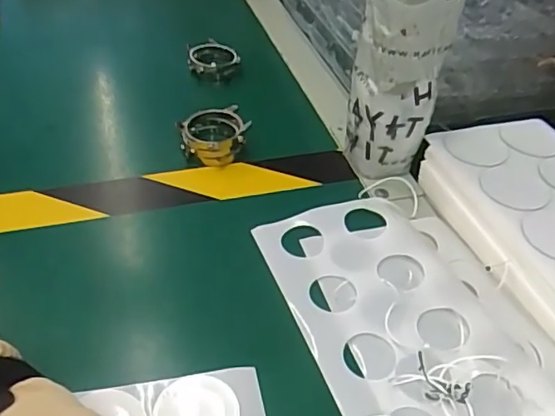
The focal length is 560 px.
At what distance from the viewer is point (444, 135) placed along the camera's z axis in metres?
0.432

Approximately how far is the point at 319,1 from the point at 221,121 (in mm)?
172

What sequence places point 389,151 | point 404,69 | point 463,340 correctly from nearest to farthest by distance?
point 463,340 < point 404,69 < point 389,151

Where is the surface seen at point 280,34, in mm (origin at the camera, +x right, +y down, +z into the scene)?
(4, -221, 721)

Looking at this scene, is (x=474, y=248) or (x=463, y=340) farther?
(x=474, y=248)

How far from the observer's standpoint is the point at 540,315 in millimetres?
328

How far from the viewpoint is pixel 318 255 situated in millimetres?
372

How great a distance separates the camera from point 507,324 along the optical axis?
332mm

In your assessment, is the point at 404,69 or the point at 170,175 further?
the point at 170,175

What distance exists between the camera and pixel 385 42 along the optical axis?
365 millimetres

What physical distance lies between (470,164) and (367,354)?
16.6cm

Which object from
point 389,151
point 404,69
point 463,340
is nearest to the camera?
point 463,340

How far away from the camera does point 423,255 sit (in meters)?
0.374

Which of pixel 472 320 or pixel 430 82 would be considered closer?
pixel 472 320

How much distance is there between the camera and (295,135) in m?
0.618

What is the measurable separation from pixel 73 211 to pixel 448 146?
27.4cm

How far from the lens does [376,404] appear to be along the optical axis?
295mm

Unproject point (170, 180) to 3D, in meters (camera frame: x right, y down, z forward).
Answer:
(-0.081, -0.020, 0.422)

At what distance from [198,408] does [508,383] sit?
16.1 centimetres

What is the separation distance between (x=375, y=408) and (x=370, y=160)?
19.2cm

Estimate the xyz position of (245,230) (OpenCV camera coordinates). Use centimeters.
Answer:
(-2.2, 1.6, 38.8)

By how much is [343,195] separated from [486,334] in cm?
14.0

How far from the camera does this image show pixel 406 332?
32.8 centimetres
